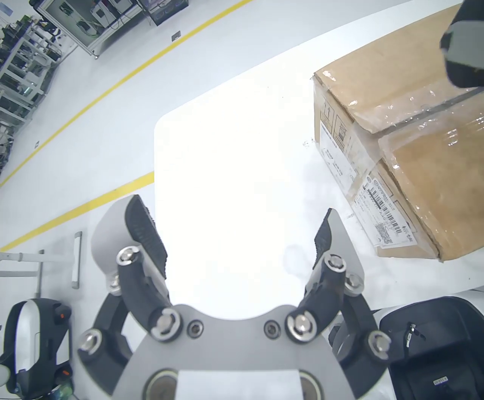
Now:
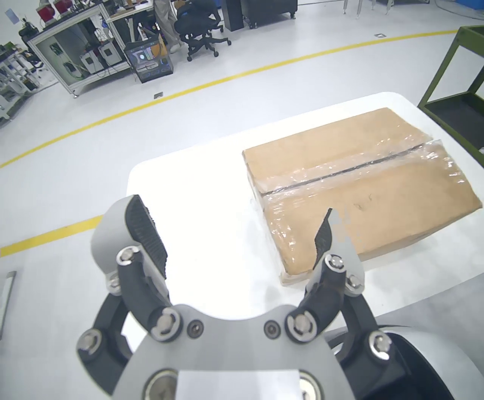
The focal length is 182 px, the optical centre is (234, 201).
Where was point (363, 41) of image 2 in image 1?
out of view
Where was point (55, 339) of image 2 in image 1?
hidden
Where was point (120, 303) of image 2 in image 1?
on the gripper
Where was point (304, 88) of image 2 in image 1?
out of view
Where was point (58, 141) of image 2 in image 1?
[91, 108]
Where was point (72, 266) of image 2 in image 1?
hidden
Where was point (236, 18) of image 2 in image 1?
out of view
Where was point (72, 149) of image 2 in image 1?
[104, 113]
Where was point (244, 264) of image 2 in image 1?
[290, 225]
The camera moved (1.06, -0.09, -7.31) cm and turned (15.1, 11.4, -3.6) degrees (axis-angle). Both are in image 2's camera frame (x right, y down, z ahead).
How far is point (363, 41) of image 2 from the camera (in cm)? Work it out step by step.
In image 1: out of view, so can't triangulate
Depth by eye ≈ 199.5 cm
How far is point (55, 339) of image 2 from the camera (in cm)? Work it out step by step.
In image 1: hidden, so can't triangulate
Depth by eye ≈ 92.9 cm
